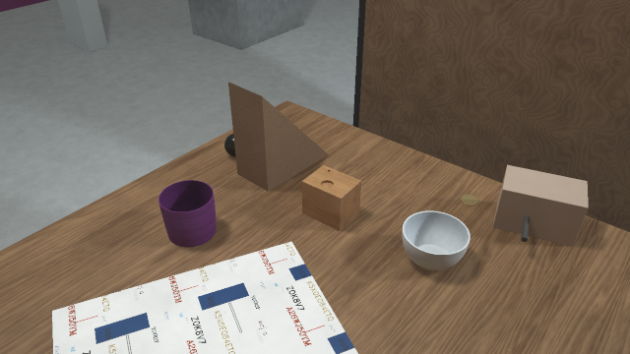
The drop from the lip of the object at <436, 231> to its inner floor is 4.2 cm.
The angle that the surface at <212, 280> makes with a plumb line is 90 degrees.
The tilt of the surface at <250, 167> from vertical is 0 degrees.
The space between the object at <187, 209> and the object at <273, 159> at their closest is 9.8 cm.
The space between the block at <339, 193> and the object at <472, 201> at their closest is 15.6 cm.
